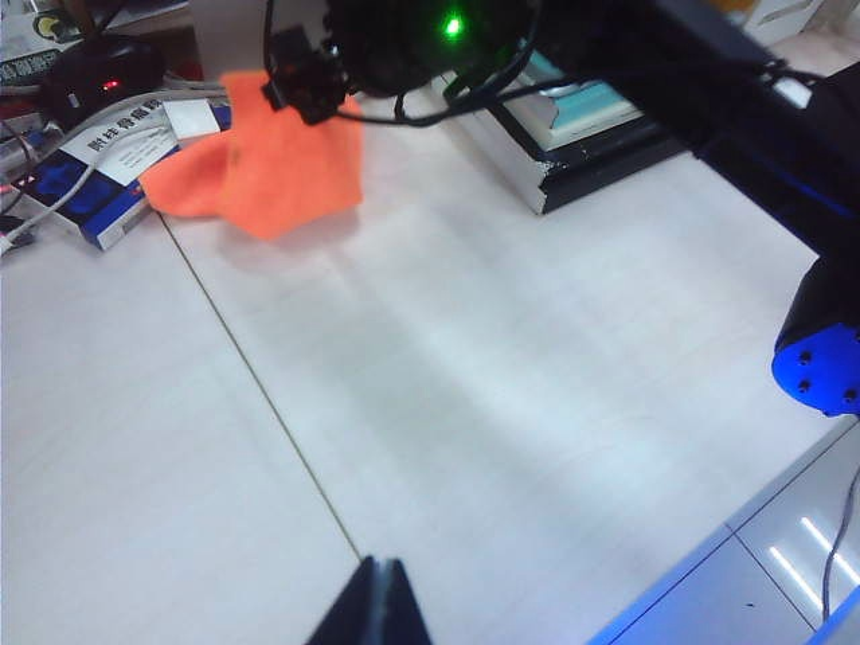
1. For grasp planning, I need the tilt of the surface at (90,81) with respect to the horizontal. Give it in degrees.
81
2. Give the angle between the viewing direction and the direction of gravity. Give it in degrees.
31
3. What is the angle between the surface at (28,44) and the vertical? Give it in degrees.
69
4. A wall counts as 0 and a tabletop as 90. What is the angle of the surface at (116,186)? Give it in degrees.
88
